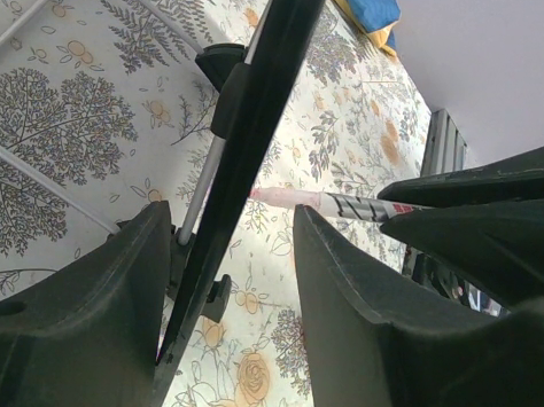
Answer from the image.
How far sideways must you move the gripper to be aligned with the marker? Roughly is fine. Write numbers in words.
Five centimetres right
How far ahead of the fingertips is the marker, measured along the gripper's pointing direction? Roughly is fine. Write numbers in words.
Three centimetres
